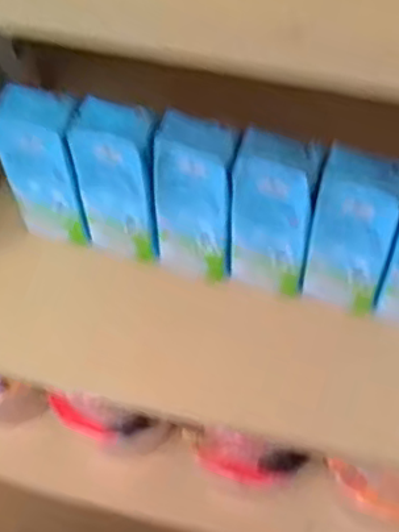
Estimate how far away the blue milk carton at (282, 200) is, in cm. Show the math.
Endpoints: (284, 136), (258, 287)
Actual size ≈ 10.0 cm
Size in pixels = √((284 - 258)² + (287 - 136)²) = 153 px
Focal length ≈ 750 px
Depth = focal length · actual size / size in pixels = 750 · 10.0 / 153 = 49.0 cm
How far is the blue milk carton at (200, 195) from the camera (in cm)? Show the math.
Endpoints: (198, 118), (187, 275)
Actual size ≈ 10.5 cm
Size in pixels = √((198 - 187)² + (275 - 118)²) = 157 px
Depth = focal length · actual size / size in pixels = 750 · 10.5 / 157 = 50.2 cm
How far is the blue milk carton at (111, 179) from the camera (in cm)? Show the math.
Endpoints: (111, 101), (112, 252)
Actual size ≈ 10.2 cm
Size in pixels = √((112 - 111)² + (252 - 101)²) = 151 px
Depth = focal length · actual size / size in pixels = 750 · 10.2 / 151 = 50.7 cm
